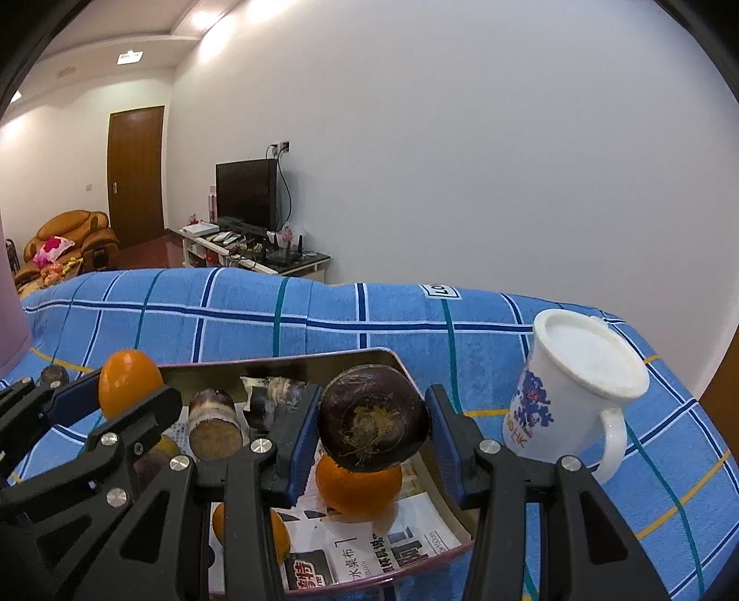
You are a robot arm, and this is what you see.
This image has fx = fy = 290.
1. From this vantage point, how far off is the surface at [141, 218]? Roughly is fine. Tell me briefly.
Somewhere near 291 centimeters.
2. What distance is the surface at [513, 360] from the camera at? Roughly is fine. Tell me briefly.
About 25 centimeters.
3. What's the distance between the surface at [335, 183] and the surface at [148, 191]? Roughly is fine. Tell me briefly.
Looks like 359 centimeters.
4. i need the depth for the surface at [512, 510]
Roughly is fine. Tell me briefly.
About 5 centimeters from the camera.
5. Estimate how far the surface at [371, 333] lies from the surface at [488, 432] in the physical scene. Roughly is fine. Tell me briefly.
About 13 centimeters.
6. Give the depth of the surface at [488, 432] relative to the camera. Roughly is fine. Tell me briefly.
Somewhere near 20 centimeters.
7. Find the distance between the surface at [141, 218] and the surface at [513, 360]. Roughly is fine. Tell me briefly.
Roughly 465 centimeters in a straight line.
